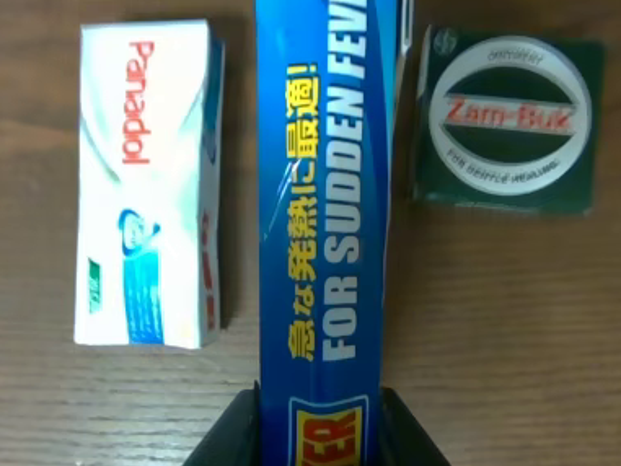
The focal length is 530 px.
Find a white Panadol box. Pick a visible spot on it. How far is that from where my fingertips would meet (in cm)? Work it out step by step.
Where the fingertips would meet: at (315, 431), depth ≈ 9.5 cm
White Panadol box: at (152, 62), depth ≈ 19.5 cm
Ahead = object depth − fingertip depth = 19.5 − 9.5 = 10.0 cm
Right of the fingertips ≈ -6.1 cm
Down from the fingertips ≈ -9.9 cm
Distance = √(ahead² + right² + down²) = √(10.0² + (-6.1)² + (-9.9)²) = 15.3 cm
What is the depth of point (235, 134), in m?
0.22
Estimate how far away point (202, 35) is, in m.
0.20
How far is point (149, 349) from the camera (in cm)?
22.1
